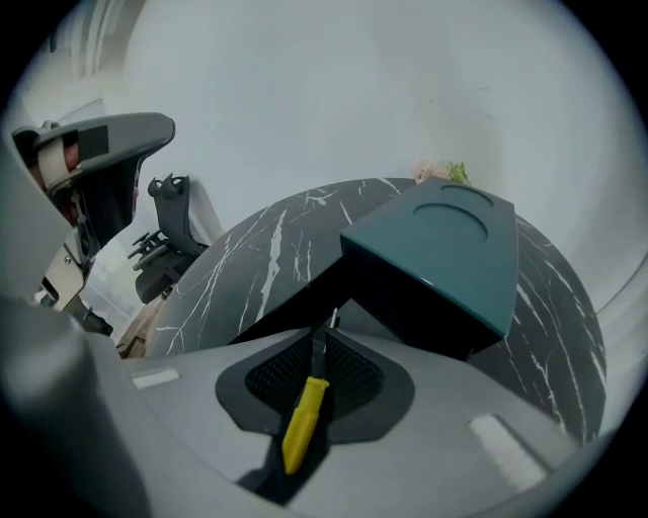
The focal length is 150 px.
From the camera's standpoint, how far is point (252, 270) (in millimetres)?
222

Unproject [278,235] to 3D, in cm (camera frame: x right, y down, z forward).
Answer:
(-8.4, -3.9, 28.1)

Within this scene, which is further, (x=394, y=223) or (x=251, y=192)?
(x=251, y=192)

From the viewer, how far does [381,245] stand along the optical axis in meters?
0.126

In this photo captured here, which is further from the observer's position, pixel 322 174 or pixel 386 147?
pixel 322 174

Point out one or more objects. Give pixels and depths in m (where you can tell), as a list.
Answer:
- box (444, 254): 0.106 m
- screwdriver (303, 415)

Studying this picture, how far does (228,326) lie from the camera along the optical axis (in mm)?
157

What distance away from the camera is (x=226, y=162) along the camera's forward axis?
0.629 meters

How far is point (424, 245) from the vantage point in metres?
0.117

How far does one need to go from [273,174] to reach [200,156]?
55.5 cm

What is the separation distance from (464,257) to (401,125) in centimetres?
42.2

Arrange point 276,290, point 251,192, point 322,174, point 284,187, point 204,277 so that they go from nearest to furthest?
point 276,290 < point 204,277 < point 322,174 < point 284,187 < point 251,192

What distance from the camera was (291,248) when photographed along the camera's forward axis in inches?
9.67

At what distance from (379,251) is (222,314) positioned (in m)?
0.200

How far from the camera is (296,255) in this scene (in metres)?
0.230

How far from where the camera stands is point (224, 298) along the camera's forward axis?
189 millimetres

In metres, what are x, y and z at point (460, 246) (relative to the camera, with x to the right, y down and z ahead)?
(0.118, -0.008, 0.107)

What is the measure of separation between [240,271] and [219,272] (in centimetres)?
4.8
